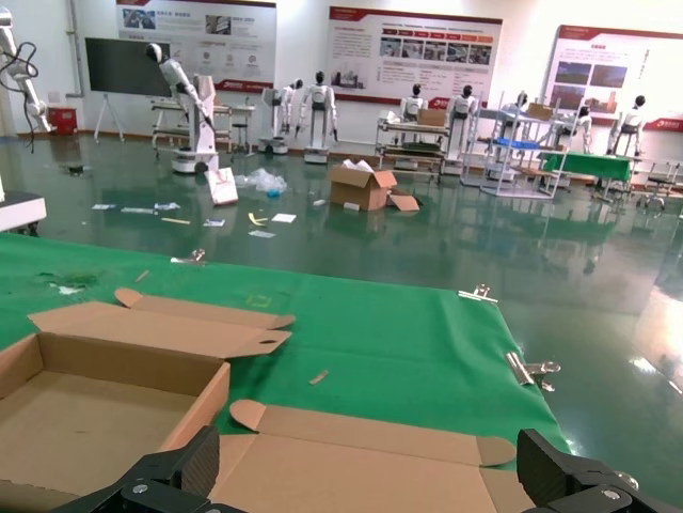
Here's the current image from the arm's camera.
**how much behind the spot at (120,219) is the spot at (644,109)
[cm] Answer in a sentence.**
Measured from the camera, the spot at (644,109) sits behind the spot at (120,219) by 227 cm.

**Can you tell how far the lid at (372,425) is from the camera? [cm] Answer in a sentence.**
The image puts the lid at (372,425) at a depth of 47 cm.

**If I'm looking through this camera, how far away is the spot at (367,327)? [cm] Answer in a sentence.**
In this image, the depth of the spot at (367,327) is roughly 69 cm.

**For this image, determine the depth of the spot at (475,187). [cm] Answer in a sentence.**
As far as I can tell, the spot at (475,187) is 604 cm from the camera.

**Compare the spot at (254,184) with the spot at (580,121): which one is closer to the camera? Answer in a sentence.**
In the depth comparison of the spot at (254,184) and the spot at (580,121), the closer one is the spot at (254,184).

**Can you tell how far the spot at (601,180) is from the camera? [cm] Answer in a sentence.**
In camera coordinates, the spot at (601,180) has a depth of 632 cm.

